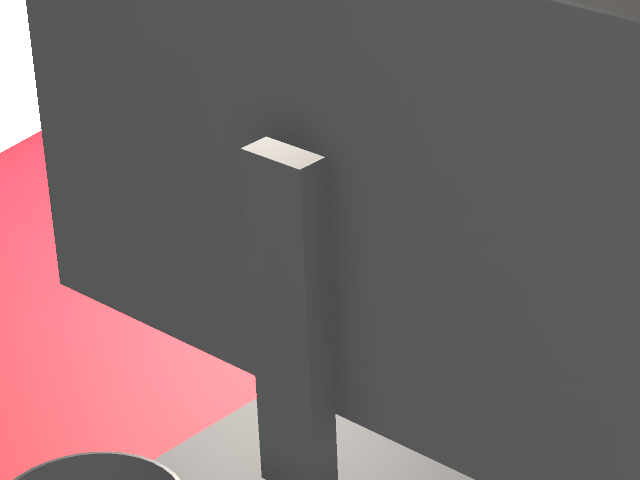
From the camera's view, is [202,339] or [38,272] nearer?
[202,339]

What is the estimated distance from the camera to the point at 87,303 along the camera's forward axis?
155.9cm

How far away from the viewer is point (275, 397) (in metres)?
1.242

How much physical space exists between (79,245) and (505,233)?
0.453m

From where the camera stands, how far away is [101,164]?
1332 millimetres

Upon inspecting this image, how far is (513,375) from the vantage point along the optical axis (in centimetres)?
110.4

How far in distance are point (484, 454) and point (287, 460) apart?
174mm

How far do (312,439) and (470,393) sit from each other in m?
0.146

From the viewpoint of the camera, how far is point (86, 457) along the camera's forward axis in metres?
1.290

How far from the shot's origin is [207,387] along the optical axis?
4.675 ft

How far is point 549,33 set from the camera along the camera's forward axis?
982 millimetres

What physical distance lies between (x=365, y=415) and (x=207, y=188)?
0.200m

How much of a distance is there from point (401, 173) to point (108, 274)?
0.359m

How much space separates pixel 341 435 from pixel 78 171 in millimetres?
292

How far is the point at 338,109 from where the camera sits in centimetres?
112.6

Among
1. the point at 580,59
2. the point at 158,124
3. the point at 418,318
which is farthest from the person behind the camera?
the point at 158,124

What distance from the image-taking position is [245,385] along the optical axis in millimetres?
1425

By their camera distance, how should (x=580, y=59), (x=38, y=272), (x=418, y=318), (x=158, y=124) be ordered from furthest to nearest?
(x=38, y=272)
(x=158, y=124)
(x=418, y=318)
(x=580, y=59)

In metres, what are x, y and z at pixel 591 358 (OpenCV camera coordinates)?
(0.165, 0.072, 1.052)

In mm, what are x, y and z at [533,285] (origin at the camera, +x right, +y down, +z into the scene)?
(131, 28, 1063)

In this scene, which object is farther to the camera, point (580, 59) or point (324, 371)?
point (324, 371)

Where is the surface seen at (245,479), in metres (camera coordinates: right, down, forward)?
(-0.056, 0.179, 1.289)
